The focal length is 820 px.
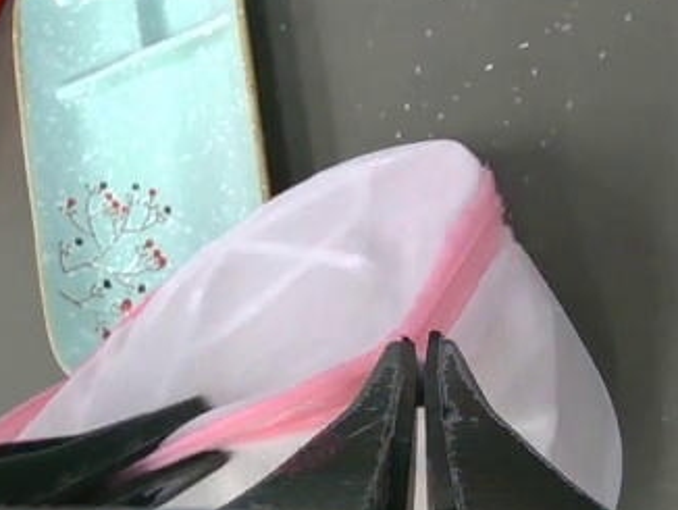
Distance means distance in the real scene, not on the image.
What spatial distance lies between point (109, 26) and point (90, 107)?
4.0cm

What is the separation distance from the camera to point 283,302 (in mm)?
190

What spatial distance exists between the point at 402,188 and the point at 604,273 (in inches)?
4.96

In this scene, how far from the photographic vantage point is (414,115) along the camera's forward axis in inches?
12.82

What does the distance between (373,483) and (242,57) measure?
27.6cm

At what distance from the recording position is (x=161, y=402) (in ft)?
0.643

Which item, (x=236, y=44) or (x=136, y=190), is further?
(x=136, y=190)

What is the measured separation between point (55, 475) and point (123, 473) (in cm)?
1.4

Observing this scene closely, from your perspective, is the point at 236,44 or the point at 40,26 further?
the point at 40,26

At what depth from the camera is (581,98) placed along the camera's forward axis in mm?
288

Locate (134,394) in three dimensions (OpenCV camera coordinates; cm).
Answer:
(-4.8, 3.3, 20.2)

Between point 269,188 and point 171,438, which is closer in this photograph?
point 171,438

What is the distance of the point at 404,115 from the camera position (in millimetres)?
328

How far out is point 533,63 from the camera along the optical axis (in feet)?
0.981

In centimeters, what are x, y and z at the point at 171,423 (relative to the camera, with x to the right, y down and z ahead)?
(-3.5, 3.6, 18.1)

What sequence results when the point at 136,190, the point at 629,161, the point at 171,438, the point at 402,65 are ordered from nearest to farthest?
the point at 171,438 < the point at 629,161 < the point at 402,65 < the point at 136,190

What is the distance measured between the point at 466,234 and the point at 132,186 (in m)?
0.255

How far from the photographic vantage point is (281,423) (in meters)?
0.172

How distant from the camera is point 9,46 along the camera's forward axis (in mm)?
461

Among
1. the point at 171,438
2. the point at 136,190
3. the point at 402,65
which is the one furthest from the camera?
the point at 136,190

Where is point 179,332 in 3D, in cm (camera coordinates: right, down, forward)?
(-3.8, 1.9, 20.5)

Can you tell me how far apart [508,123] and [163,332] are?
15.9 centimetres

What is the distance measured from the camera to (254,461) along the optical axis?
0.178 m
